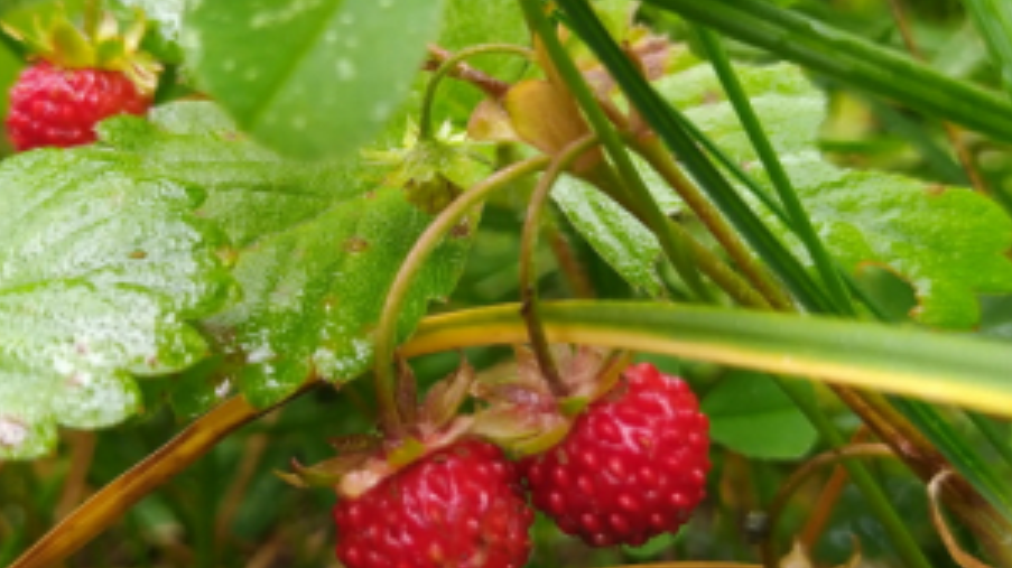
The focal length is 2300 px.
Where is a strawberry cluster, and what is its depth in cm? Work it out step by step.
Location: (489, 499)
Edge pixels: (337, 546), (701, 411)
Size in pixels = sqrt((701 - 337)^2 + (546 - 411)^2) = 388 px
Real size ≈ 2.6 cm
Distance = focal length * real size / size in pixels = 2300 * 2.6 / 388 = 15.4 cm
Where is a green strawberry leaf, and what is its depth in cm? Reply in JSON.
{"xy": [5, 307], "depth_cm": 15.8}
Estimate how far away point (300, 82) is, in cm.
13.0
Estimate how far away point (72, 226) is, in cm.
16.1
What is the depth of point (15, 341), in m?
0.156
